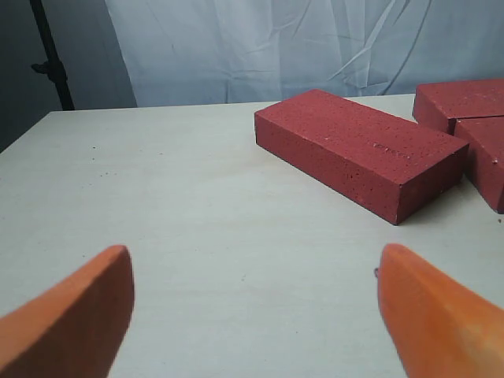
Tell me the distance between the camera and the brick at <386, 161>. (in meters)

Looks like 0.405 m.

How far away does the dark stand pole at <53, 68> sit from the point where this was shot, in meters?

Somewhere near 0.781 m.

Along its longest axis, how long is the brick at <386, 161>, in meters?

0.255 m end to end.

